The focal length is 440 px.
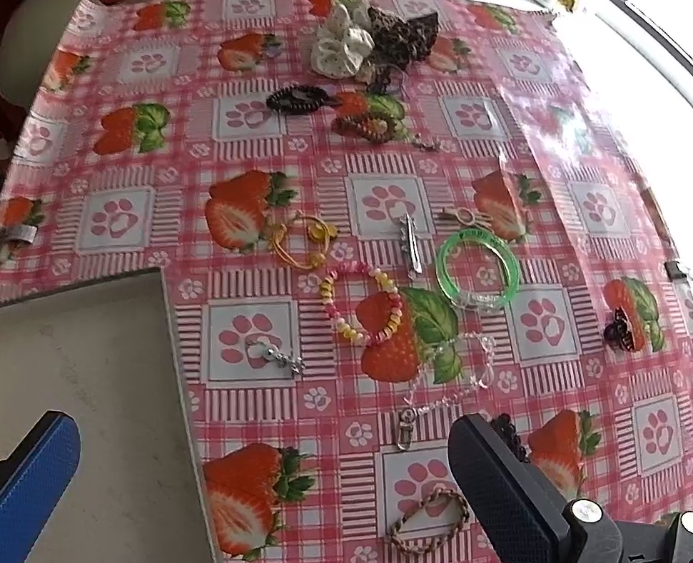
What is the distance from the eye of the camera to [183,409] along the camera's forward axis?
0.886 ft

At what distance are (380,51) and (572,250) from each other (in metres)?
0.319

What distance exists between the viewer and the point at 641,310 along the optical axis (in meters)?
0.390

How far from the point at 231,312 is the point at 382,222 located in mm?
155

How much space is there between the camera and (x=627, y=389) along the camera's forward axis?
352mm

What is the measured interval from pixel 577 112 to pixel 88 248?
610 mm

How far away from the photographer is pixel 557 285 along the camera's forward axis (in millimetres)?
389

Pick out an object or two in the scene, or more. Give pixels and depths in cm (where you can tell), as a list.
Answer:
- bench (579,144): 48.2 cm
- white tray (86,444)

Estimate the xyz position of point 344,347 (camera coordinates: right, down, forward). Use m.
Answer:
(-0.001, 0.051, 0.340)

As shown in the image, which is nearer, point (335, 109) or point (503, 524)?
point (503, 524)

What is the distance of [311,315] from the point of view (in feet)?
1.140

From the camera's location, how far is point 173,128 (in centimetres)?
41.9

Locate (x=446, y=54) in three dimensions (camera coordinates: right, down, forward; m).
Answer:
(0.144, -0.297, 0.523)

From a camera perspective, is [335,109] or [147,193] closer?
[147,193]

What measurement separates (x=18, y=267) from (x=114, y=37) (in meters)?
0.371

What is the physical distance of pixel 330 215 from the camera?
1.278 ft

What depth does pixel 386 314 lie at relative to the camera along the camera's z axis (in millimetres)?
356

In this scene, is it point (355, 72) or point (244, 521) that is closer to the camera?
point (244, 521)
